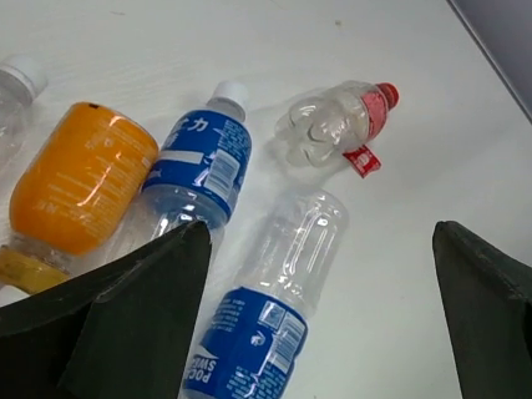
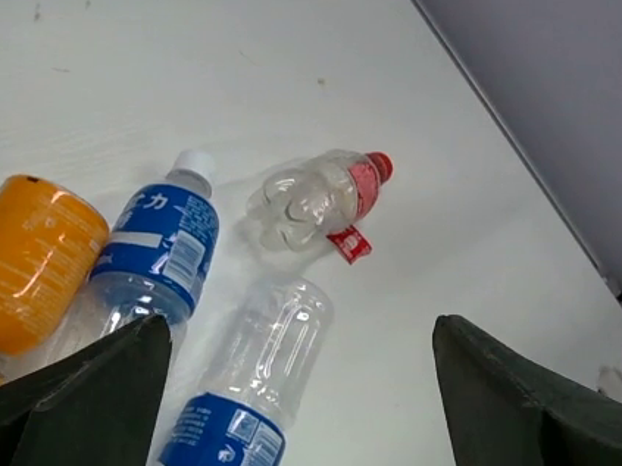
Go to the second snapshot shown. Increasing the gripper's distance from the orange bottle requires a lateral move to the right.
